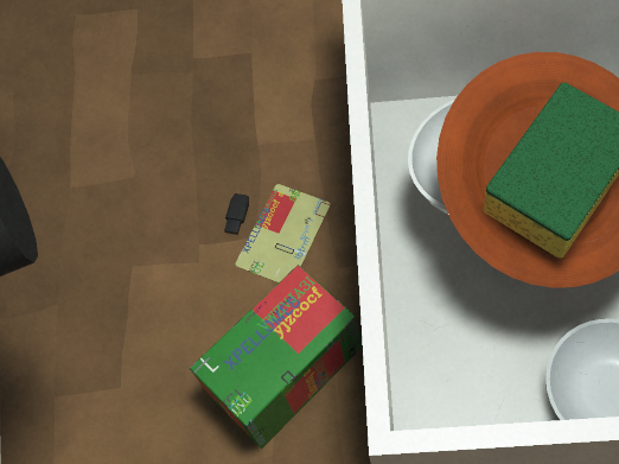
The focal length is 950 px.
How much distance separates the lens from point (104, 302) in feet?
2.722

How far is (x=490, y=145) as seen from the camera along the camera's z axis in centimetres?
67.7

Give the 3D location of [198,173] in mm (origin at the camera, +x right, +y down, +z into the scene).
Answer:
(-101, -53, 873)

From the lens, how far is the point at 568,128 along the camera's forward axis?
0.636 meters

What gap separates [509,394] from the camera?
75.6 centimetres

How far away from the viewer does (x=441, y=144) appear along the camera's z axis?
662 millimetres

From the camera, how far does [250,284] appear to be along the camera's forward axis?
2.698 feet

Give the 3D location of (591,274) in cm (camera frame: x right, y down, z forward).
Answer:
(19.6, 3.0, 66.1)

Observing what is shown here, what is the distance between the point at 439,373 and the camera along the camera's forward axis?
2.524 feet

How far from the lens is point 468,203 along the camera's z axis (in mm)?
662

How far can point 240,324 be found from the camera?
726 mm
